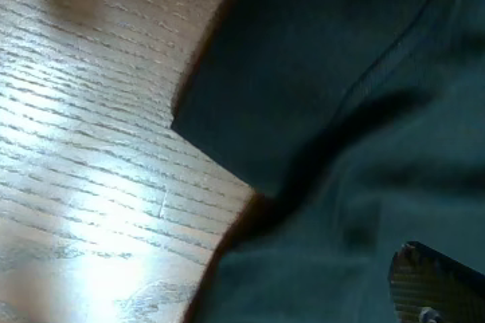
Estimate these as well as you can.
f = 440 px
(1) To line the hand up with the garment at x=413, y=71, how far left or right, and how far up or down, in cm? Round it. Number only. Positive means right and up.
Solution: 10, 1
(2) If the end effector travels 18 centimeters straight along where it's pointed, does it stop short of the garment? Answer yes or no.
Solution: No
